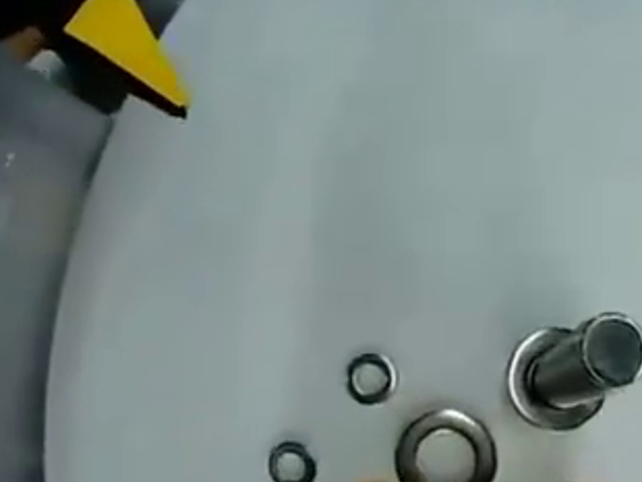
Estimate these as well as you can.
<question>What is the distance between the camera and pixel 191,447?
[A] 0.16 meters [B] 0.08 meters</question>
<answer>A</answer>
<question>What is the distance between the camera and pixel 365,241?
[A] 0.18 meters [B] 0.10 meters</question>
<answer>A</answer>
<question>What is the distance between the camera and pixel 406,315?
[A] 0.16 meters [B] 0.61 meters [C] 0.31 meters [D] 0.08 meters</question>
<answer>A</answer>
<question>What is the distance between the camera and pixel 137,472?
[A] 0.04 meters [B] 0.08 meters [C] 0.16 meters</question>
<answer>C</answer>
